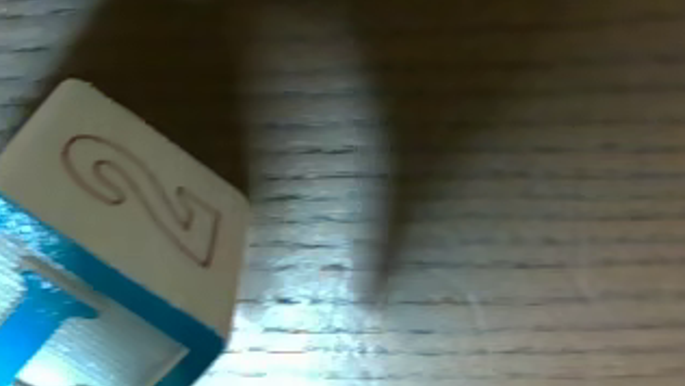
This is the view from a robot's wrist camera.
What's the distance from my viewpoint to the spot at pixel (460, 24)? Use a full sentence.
Looking through the camera, the spot at pixel (460, 24) is about 8.8 cm away.
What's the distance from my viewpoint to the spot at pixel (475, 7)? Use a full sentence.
Looking through the camera, the spot at pixel (475, 7) is about 8.7 cm away.
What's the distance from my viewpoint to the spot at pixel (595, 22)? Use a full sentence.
Looking through the camera, the spot at pixel (595, 22) is about 8.9 cm away.
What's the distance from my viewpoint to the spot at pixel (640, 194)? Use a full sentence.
Looking through the camera, the spot at pixel (640, 194) is about 10.0 cm away.
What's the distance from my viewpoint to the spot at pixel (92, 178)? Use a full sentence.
Looking through the camera, the spot at pixel (92, 178) is about 7.5 cm away.
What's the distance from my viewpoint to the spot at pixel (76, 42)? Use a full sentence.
Looking through the camera, the spot at pixel (76, 42) is about 8.6 cm away.
